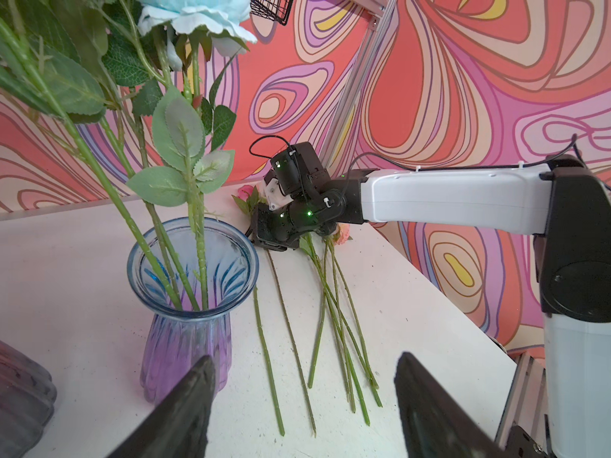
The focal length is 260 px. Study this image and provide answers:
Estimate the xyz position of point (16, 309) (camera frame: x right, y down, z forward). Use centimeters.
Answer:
(-37.8, 9.8, 33.3)

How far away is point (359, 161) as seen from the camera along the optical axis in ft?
2.688

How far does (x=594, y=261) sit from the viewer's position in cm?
21.6

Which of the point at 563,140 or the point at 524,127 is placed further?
the point at 524,127

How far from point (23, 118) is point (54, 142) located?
4.7 cm

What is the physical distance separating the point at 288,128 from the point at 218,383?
62.2 centimetres

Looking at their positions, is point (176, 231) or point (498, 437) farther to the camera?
point (498, 437)

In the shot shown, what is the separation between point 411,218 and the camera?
1.028 feet

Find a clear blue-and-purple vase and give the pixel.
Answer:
(189, 309)

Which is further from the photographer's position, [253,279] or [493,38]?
[493,38]

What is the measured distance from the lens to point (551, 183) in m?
0.225

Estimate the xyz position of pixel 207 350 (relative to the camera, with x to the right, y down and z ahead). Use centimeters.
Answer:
(-9.8, 11.3, 25.6)

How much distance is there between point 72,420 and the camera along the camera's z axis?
28.2 cm

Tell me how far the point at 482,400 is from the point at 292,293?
390 millimetres

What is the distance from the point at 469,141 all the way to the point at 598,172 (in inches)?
8.54

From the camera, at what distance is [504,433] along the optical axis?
440 mm

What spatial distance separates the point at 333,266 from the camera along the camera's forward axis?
54.9cm

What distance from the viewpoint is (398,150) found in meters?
0.717
